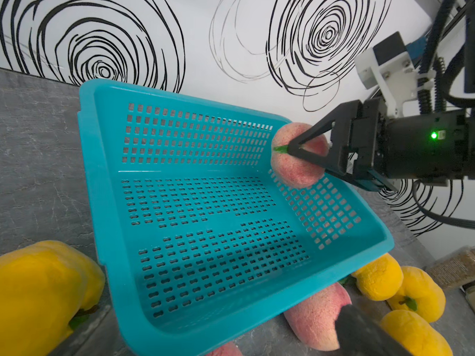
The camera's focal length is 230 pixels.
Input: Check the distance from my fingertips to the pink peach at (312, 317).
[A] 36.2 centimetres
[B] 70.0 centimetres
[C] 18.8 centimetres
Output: [C] 18.8 centimetres
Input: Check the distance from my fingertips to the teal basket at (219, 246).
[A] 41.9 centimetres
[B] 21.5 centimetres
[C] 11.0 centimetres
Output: [B] 21.5 centimetres
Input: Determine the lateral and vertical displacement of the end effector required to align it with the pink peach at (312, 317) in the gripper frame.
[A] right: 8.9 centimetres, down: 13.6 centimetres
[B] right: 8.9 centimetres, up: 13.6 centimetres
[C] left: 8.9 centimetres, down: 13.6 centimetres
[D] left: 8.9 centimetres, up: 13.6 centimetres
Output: [A] right: 8.9 centimetres, down: 13.6 centimetres
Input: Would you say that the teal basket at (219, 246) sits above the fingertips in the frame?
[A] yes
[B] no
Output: [A] yes
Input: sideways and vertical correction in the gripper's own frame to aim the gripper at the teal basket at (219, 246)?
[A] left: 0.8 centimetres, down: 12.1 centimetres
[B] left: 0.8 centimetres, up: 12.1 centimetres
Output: [A] left: 0.8 centimetres, down: 12.1 centimetres
